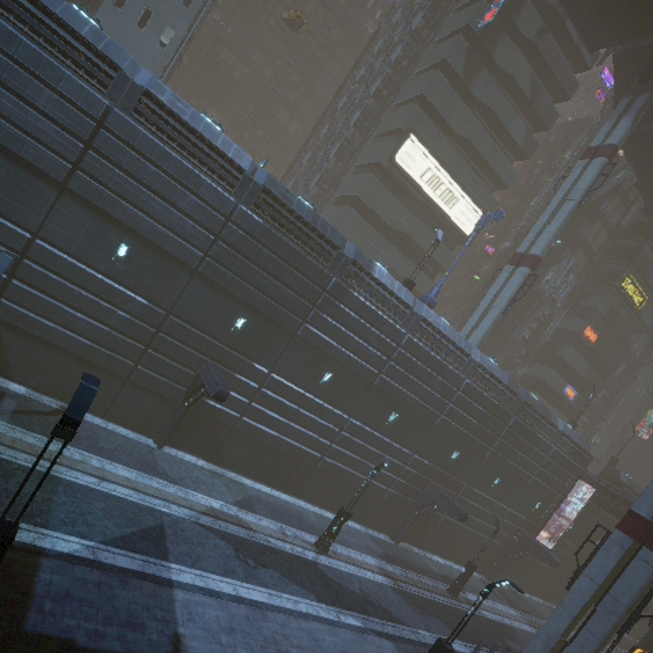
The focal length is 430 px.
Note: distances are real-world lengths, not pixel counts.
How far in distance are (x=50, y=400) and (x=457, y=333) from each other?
911 inches

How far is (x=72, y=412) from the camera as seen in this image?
7757 millimetres

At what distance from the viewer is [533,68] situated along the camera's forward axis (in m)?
40.4

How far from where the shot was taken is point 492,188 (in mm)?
41833

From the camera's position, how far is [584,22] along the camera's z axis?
37.3m

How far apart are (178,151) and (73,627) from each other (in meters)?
17.5

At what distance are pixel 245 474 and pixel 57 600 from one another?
14.3 m

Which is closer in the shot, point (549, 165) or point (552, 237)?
point (552, 237)

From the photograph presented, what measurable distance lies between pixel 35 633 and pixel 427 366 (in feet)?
74.7

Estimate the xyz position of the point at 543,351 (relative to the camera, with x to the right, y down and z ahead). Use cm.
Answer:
(2364, 297, 4896)

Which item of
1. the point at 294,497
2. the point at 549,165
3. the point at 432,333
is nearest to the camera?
the point at 294,497

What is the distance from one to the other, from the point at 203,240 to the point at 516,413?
25.2 m

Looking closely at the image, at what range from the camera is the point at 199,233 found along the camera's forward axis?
19530 millimetres

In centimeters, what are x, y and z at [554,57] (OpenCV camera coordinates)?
(1878, -2206, 3945)

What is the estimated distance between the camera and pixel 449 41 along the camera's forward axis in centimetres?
3643

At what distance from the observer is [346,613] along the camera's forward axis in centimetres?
1708

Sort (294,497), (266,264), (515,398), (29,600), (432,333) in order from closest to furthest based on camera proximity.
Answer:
1. (29,600)
2. (266,264)
3. (294,497)
4. (432,333)
5. (515,398)

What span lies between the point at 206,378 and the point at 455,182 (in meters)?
28.4

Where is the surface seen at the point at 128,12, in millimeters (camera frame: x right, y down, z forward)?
(-12550, -19550, 28357)

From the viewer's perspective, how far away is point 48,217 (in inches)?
674

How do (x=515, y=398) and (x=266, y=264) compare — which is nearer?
(x=266, y=264)

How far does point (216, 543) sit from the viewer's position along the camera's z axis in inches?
627

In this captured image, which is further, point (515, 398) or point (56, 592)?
point (515, 398)
